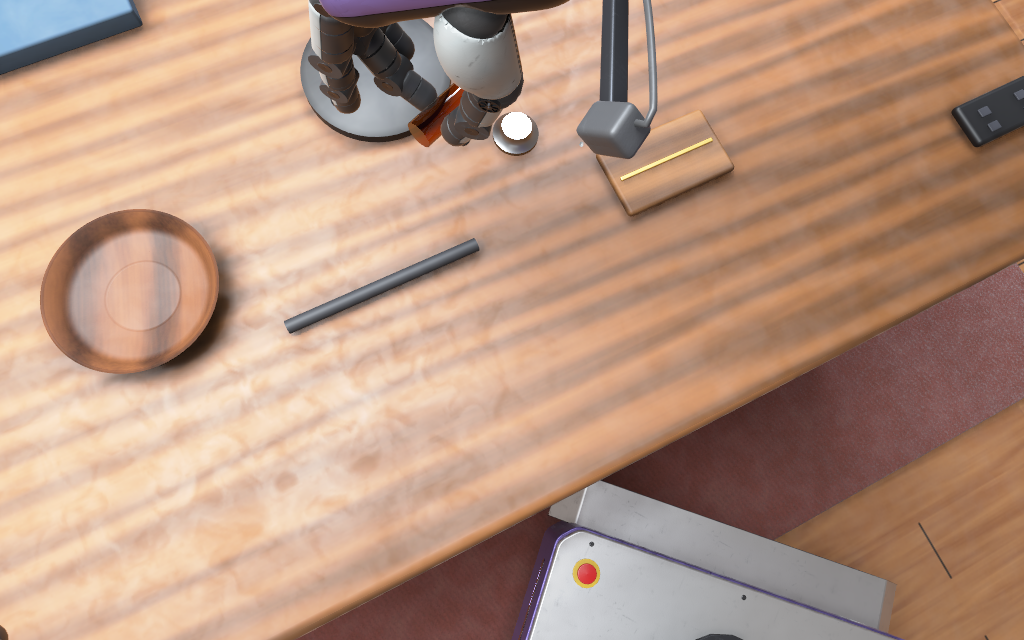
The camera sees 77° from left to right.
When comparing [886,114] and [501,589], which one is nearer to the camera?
[886,114]

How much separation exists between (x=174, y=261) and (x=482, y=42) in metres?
0.497

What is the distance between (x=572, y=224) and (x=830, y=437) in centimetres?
101.2

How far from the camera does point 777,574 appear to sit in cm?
122.3

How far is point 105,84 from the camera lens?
2.519 ft

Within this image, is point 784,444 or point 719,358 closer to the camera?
point 719,358

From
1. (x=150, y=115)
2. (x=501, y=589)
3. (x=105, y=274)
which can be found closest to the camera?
(x=105, y=274)

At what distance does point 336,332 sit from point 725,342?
1.456ft

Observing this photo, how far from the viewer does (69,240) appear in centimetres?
68.7

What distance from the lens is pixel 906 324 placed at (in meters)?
1.528

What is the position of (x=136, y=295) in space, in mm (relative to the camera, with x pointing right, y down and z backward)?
(-410, -27, -706)

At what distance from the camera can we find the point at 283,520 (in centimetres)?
67.1

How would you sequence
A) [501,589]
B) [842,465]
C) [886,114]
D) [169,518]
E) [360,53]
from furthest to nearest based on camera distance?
1. [842,465]
2. [501,589]
3. [886,114]
4. [169,518]
5. [360,53]

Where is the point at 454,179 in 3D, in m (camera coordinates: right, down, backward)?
(-0.069, -0.168, -0.771)

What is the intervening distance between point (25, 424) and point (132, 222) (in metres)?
0.237

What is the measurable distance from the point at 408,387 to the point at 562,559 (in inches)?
21.84

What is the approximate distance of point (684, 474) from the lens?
55.55 inches

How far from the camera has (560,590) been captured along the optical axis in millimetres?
1093

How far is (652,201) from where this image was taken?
77.0 cm

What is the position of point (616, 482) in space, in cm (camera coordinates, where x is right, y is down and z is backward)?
(22.6, 35.1, -139.7)

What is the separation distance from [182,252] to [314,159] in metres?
0.181

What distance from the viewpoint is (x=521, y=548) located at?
135.2cm

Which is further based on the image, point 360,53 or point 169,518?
point 169,518
